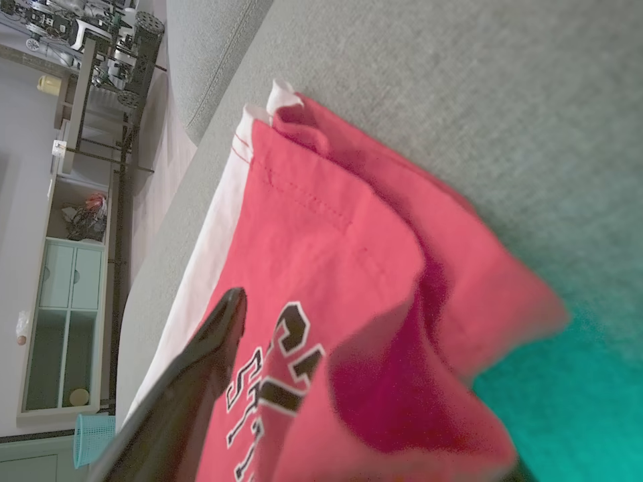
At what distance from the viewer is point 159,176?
191.6 centimetres

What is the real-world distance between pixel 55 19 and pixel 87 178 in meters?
1.058

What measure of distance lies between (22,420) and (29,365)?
11.08 inches

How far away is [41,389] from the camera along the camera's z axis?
5.260ft

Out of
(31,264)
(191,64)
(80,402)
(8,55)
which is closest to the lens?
(191,64)

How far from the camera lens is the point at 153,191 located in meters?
1.968

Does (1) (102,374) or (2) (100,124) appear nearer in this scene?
(1) (102,374)

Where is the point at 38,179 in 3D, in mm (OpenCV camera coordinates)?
(-2104, -466, 2355)

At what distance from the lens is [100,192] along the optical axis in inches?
92.06

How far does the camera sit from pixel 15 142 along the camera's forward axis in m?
2.377

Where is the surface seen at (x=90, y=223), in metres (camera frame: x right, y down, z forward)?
(-1.641, -0.123, 2.273)

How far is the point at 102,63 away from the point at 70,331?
6.509 ft

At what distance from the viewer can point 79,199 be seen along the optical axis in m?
2.327

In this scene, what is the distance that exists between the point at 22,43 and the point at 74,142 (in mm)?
1800

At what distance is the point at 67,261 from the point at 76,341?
1.592ft

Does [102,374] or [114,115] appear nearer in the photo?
[102,374]

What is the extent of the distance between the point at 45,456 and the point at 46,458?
0.66 inches

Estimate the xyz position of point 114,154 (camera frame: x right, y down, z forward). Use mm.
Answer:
(-1617, -672, 2543)

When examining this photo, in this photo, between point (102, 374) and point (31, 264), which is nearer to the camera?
point (102, 374)

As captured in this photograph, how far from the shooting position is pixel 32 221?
7.202ft

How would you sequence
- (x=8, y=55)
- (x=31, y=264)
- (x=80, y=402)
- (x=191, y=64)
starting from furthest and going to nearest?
(x=8, y=55) > (x=31, y=264) > (x=80, y=402) > (x=191, y=64)

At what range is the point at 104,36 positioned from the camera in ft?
7.567

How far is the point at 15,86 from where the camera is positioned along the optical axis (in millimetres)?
2580
